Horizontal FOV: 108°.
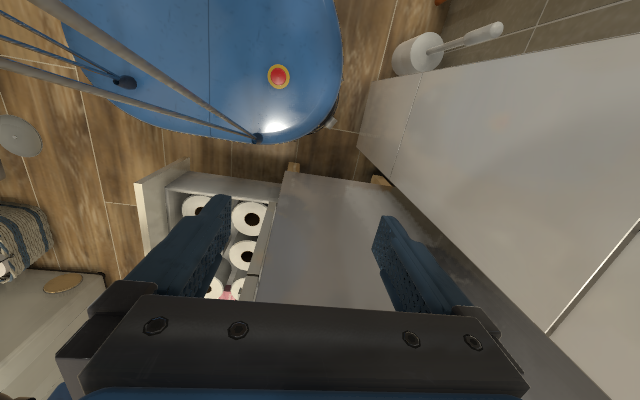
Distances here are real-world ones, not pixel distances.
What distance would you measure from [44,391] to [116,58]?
1114 mm

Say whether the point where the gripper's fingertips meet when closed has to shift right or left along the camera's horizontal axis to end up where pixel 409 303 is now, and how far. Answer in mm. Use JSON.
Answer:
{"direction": "right", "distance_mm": 50}

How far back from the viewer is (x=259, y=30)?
0.471m

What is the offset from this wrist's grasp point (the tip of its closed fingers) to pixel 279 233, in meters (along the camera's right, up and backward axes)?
(-0.060, -0.041, -0.241)

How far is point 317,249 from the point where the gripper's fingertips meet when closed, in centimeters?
22.7

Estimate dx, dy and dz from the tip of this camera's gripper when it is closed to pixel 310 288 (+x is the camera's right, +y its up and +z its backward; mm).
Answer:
(-3, -95, -141)

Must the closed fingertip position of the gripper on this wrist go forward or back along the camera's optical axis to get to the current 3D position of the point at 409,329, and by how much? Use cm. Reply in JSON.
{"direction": "back", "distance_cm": 9.0}

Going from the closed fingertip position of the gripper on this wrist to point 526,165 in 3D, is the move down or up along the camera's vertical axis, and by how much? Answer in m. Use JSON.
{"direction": "up", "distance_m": 0.049}

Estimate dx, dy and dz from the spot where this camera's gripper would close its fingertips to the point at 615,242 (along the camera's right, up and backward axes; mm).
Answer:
(206, -12, -3)

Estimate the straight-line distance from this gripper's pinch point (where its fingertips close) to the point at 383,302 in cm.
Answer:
20.1

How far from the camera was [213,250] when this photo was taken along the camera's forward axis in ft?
0.385

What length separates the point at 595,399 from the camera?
228 millimetres

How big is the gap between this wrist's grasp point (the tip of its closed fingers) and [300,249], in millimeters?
220

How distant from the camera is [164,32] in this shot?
46.2cm

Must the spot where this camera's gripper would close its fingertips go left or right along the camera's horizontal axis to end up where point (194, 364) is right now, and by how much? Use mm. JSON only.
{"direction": "left", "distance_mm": 16}

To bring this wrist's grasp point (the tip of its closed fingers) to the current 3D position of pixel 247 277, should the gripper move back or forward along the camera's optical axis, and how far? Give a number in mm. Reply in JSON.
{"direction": "forward", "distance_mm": 140}

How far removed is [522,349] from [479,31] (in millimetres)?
508

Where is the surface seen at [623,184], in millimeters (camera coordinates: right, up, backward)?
(202, 10, -155)

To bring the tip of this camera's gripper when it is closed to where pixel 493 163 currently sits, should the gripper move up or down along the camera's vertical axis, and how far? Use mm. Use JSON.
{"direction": "up", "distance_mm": 56}

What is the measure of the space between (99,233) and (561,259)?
130.7cm
